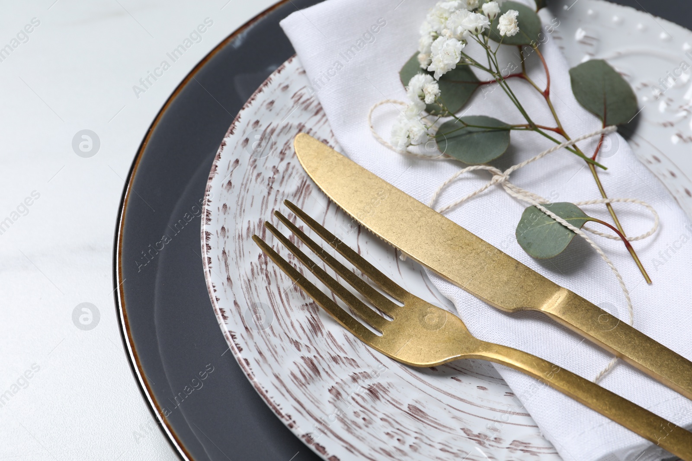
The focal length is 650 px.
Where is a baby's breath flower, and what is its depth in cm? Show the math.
Pixel: (445, 55)
Edge pixels: (434, 77), (455, 39)
Span in pixels = sqrt((455 - 434)**2 + (77 - 39)**2) = 43 px
Real span ~ 1.4 cm
Distance from the camera = focal length * real span / span in pixels = 650 * 1.4 / 43 = 21.2 cm
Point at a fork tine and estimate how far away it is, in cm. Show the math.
Pixel: (332, 283)
Edge pixels: (264, 222), (382, 328)
Span in pixels = sqrt((382 - 264)**2 + (328 - 222)**2) = 159 px
Real span ~ 4.7 cm
Distance from the camera = focal length * real span / span in pixels = 650 * 4.7 / 159 = 19.2 cm
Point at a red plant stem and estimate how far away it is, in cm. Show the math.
Pixel: (594, 170)
Edge pixels: (536, 48), (650, 283)
Span in pixels = sqrt((650 - 536)**2 + (283 - 48)**2) = 261 px
Real span ~ 8.4 cm
Distance from the camera = focal length * real span / span in pixels = 650 * 8.4 / 261 = 20.9 cm
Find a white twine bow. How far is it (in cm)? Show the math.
Pixel: (533, 201)
Edge pixels: (373, 106), (629, 292)
Span in pixels = sqrt((629 - 373)**2 + (292 - 106)**2) = 316 px
Real span ~ 10.1 cm
Distance from the camera = focal length * real span / span in pixels = 650 * 10.1 / 316 = 20.8 cm
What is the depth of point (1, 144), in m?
0.28
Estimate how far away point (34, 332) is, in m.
0.24
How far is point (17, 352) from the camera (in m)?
0.23
